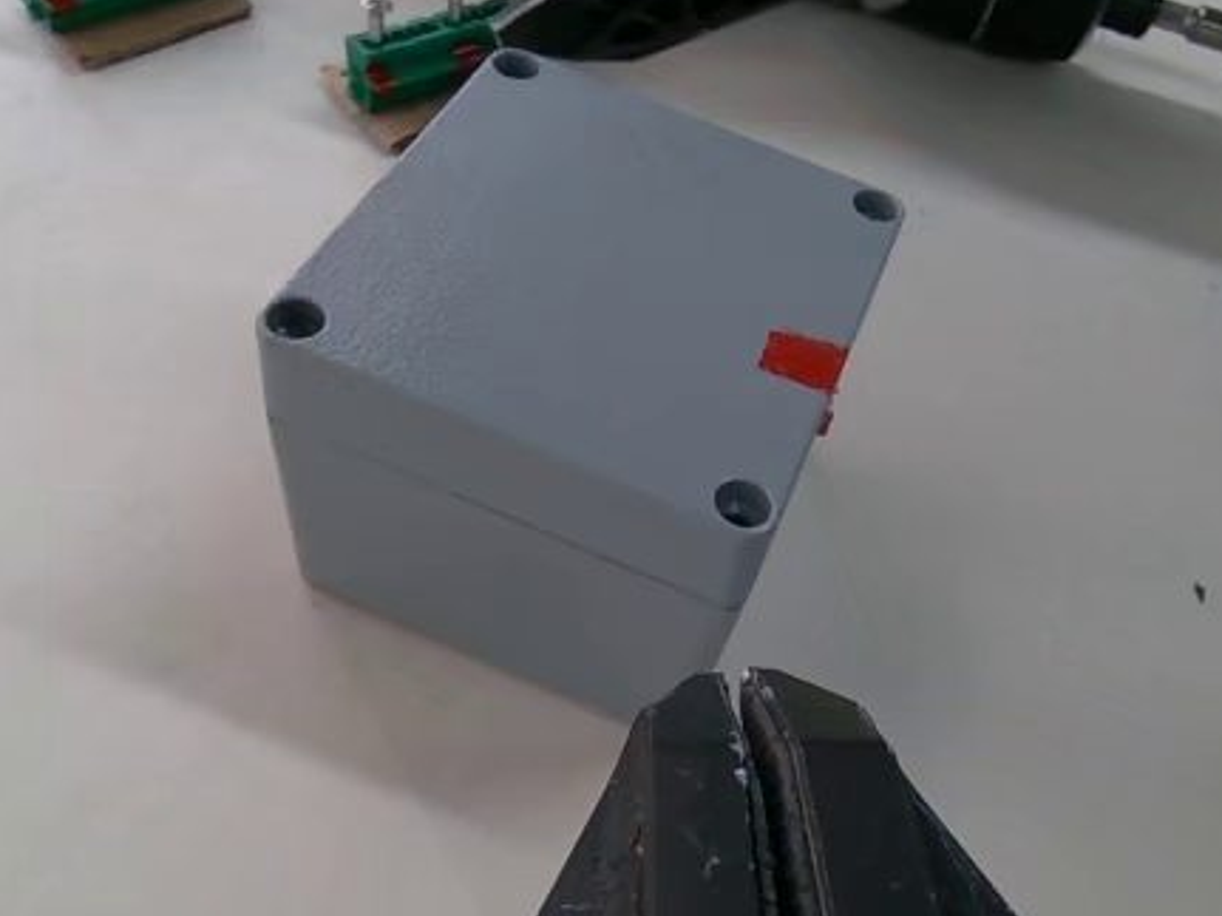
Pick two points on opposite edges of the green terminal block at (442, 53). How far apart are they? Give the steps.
Actual size ≈ 3.6 cm
Edge pixels: (345, 78), (497, 39)
Apparent size = √((497 - 345)² + (78 - 39)²) = 157 px
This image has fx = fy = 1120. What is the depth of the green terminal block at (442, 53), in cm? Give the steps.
Depth = focal length · actual size / apparent size = 1120 · 3.6 / 157 = 25.7 cm
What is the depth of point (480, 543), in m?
0.159
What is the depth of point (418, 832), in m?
0.169
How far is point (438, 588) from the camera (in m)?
0.172
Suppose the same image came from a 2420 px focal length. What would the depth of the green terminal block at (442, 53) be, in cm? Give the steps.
Depth = focal length · actual size / apparent size = 2420 · 3.6 / 157 = 55.5 cm
